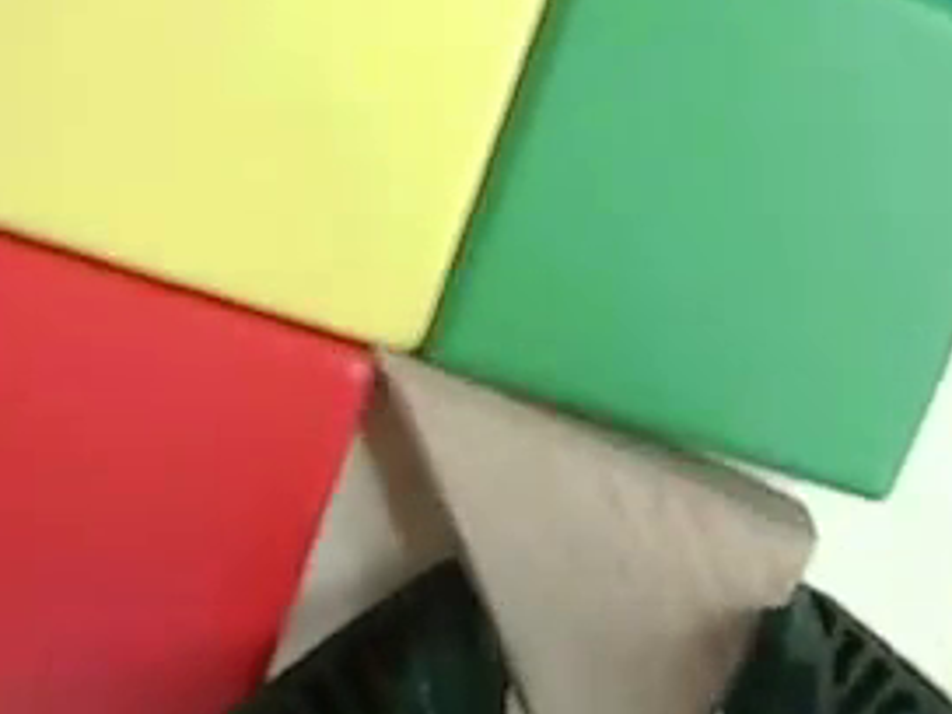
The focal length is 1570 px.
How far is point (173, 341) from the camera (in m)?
0.105
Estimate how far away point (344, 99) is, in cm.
10.2
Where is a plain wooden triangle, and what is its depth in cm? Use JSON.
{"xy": [624, 561], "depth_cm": 11.5}
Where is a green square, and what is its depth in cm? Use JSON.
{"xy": [771, 148], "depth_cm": 10.7}
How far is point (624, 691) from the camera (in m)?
0.119
